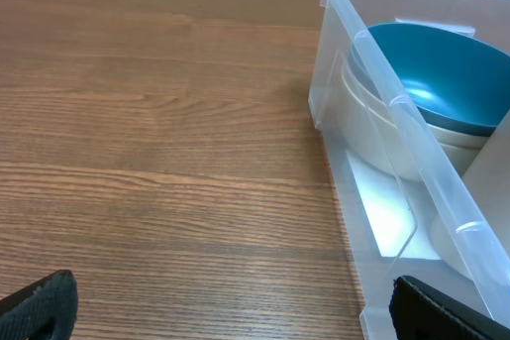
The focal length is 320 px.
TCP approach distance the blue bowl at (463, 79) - 27.7 cm
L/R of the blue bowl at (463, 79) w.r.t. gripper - right
